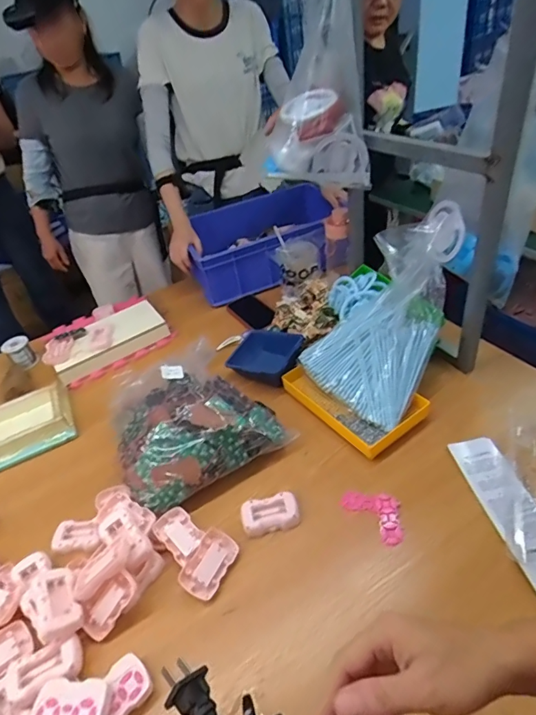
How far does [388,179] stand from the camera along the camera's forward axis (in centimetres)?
138.0

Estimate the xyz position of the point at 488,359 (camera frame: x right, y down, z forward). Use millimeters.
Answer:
(429, 3, 858)

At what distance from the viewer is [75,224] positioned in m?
1.511

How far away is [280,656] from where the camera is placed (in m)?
0.538

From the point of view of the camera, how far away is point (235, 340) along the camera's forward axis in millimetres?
1035

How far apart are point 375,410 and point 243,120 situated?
2.829 ft

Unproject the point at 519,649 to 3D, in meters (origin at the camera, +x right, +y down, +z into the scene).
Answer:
(0.163, 0.188, 0.285)

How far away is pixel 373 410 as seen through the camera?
76.6 centimetres

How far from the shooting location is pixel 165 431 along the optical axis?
2.339ft

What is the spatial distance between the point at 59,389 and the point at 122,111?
92.1cm

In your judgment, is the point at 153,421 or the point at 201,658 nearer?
the point at 201,658

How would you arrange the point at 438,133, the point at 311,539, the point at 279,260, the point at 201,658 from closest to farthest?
the point at 201,658
the point at 311,539
the point at 279,260
the point at 438,133

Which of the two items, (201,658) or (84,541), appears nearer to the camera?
(201,658)

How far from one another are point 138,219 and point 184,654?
4.385 feet

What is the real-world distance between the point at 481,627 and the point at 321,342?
50.9 cm

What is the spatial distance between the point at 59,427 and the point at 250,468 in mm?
405

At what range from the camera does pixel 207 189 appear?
1.250 meters

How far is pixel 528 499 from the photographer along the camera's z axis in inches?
25.28

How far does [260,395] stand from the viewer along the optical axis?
90.7 cm

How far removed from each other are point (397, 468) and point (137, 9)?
203.9 centimetres

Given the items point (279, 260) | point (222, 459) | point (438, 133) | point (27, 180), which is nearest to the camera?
point (222, 459)

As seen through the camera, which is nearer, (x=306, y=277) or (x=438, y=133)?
(x=306, y=277)

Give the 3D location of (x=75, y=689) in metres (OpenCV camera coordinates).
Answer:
(-0.223, 0.384, 0.511)
